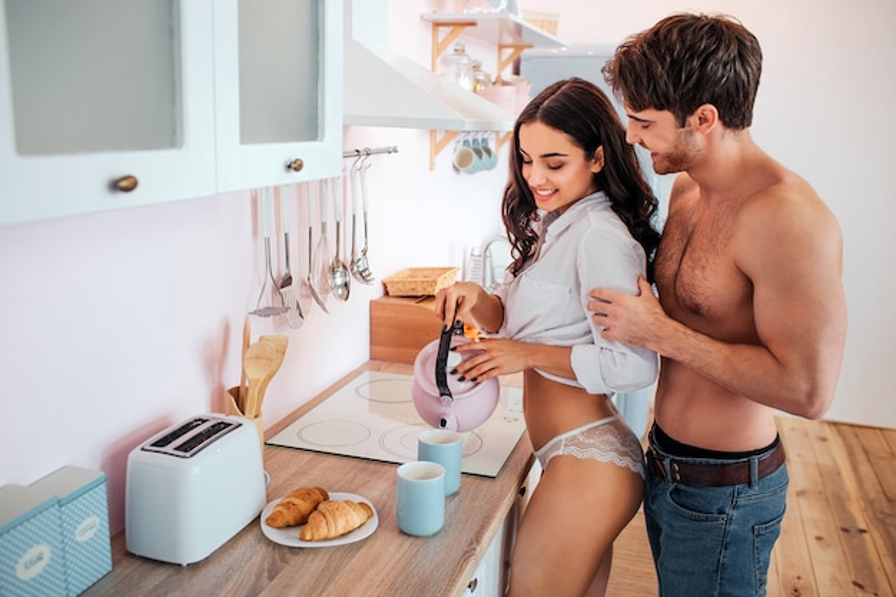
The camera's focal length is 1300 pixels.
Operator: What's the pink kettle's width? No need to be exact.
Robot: 0.2 meters
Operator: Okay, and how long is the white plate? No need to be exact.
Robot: 0.2 meters
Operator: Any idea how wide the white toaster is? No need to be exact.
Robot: 0.3 meters
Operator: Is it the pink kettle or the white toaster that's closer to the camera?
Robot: The white toaster
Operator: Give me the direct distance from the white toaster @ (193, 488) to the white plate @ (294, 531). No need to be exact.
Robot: 0.2 meters
